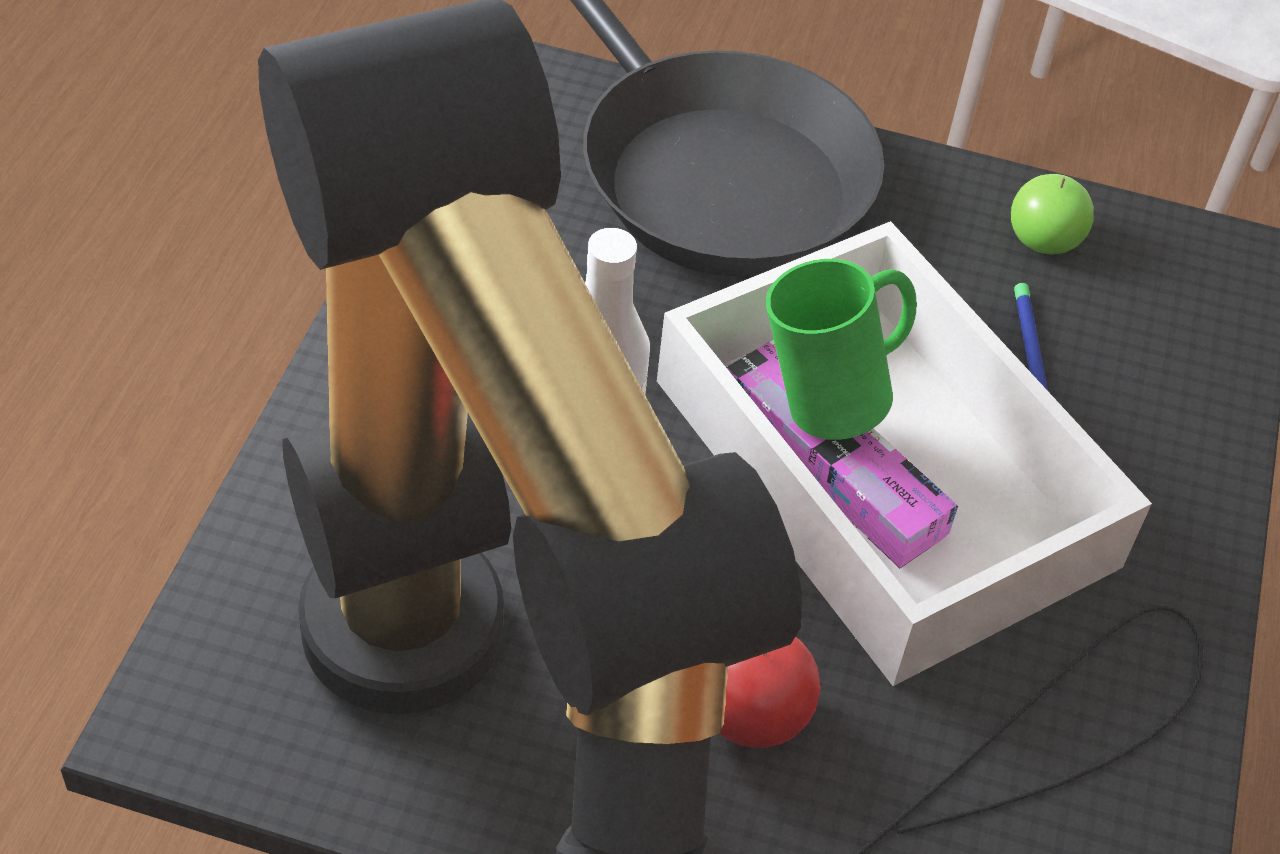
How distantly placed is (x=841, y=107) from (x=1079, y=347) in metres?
0.283

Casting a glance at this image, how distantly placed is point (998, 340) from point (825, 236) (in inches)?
8.25

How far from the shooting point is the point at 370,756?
3.993 feet

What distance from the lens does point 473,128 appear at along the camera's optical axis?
0.839 metres

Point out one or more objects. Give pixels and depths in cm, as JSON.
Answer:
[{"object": "box", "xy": [855, 470], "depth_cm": 133.9}, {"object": "pen", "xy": [1030, 333], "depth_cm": 147.1}]

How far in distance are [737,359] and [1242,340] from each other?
0.398 m

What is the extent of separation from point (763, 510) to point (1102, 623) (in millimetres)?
492

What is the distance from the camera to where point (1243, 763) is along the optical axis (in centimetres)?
234.9

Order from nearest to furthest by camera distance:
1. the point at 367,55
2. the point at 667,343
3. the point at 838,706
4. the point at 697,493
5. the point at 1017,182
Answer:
the point at 367,55, the point at 697,493, the point at 838,706, the point at 667,343, the point at 1017,182

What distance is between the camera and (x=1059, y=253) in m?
1.525

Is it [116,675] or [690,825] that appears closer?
[690,825]

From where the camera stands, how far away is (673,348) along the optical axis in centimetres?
138.1

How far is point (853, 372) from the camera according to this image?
1.297m

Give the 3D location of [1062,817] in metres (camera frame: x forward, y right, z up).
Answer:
(1.223, 0.268, -0.248)

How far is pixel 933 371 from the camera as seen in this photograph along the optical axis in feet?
4.759

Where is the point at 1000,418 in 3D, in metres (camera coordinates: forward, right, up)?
(1.395, 0.261, 0.006)

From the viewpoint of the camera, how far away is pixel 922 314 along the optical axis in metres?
1.435

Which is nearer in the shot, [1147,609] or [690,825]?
[690,825]
